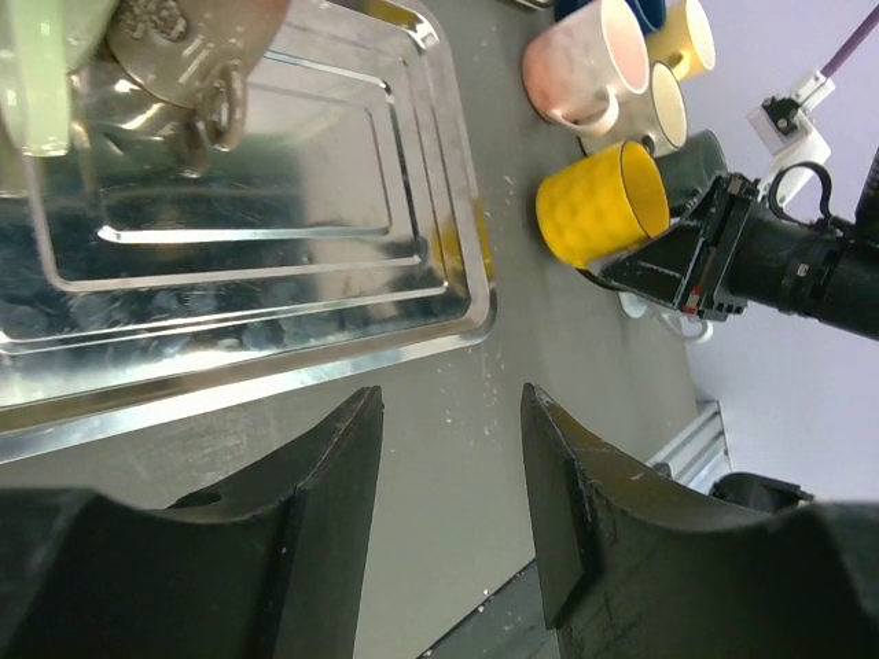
What is the remaining forward travel for the fingers to reach the yellow mug at (602,206)? Round it.
Answer:
The fingertips would draw even with the yellow mug at (602,206) after a forward move of 10 inches.
What is the remaining forward travel for the fingers to reach the brown mug at (190,51)? Round it.
Answer:
The fingertips would draw even with the brown mug at (190,51) after a forward move of 6 inches.
What is the remaining forward travel for the fingers to reach the pale green mug at (50,37)? Round it.
Answer:
The fingertips would draw even with the pale green mug at (50,37) after a forward move of 4 inches.
What is the remaining forward travel for the fingers to reach the metal tray at (312,253)? Round it.
Answer:
The fingertips would draw even with the metal tray at (312,253) after a forward move of 6 inches.
Does reaching the yellow mug at (602,206) mean moving the hand left or right?
Answer:
The yellow mug at (602,206) lies to the gripper's right.
Is it a move to the right to line the TCP up with the brown mug at (190,51)? Write 1 for yes and 0 for no.
Answer:
0
If you want to line up with the pale green mug at (50,37), is it a left or a right move?
Answer:
The side of the gripper that the pale green mug at (50,37) is on is the left.
I need to line up with the metal tray at (312,253). How far sideways? Round it.
Answer:
The lateral shift required before the jaws line up with the metal tray at (312,253) is 3 inches to the left.
